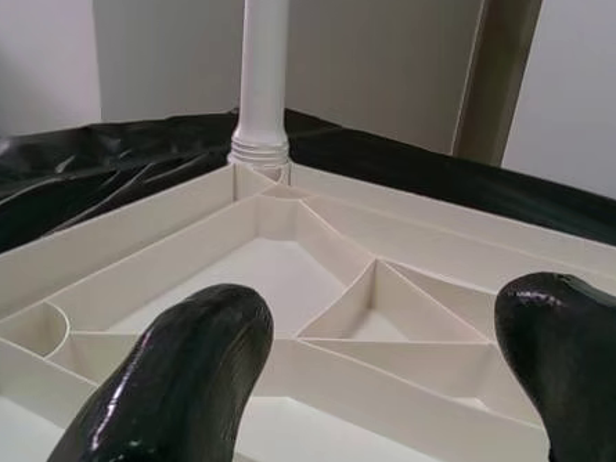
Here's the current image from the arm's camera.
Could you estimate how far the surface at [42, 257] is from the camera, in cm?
Somewhere near 27.3cm.
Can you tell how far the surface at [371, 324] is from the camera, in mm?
Its depth is about 293mm.
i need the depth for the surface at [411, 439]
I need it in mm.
It's 206mm away.
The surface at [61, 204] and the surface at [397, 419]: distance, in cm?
Roughly 35.2cm in a straight line.
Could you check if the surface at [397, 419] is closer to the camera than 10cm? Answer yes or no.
no
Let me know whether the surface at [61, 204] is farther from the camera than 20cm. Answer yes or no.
yes
